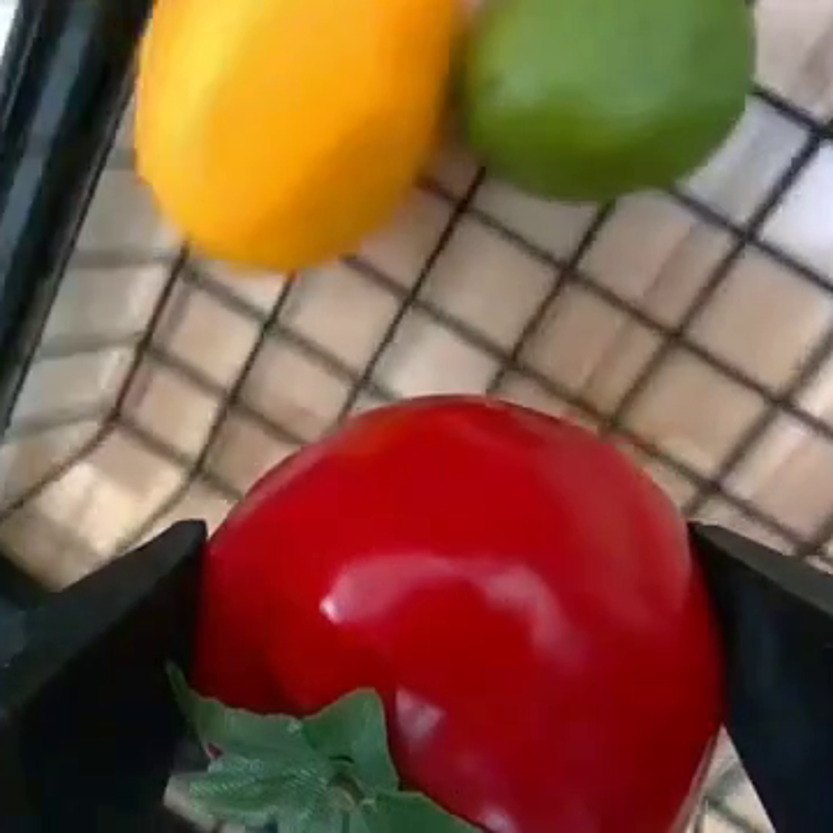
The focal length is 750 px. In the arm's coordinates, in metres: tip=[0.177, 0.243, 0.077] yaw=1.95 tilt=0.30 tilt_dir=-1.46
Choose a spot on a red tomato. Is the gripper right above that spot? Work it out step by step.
Red tomato: at (450, 565)
Spot straight below the gripper: (451, 554)
Gap right in the image ≈ 0.005 m
Gap up in the image ≈ 0.013 m
Image right, in the arm's axes = (cos(yaw), sin(yaw)) = (cos(1.95), sin(1.95)) = (-0.370, 0.929)
Image up, in the arm's axes = (-sin(yaw), cos(yaw)) = (-0.929, -0.370)
Move = gap right · image right + gap up · image up = 0.005 · (-0.370, 0.929) + 0.013 · (-0.929, -0.370) = (-0.014, 0.000) m
Target = tip + move = (0.177, 0.243) + (-0.014, 0.000) = (0.163, 0.243) m
Length of the move = √((-0.014)² + 0.000²) = 0.014 m
Lined up (within 0.02 m)? 0.014 < 0.02, so yes
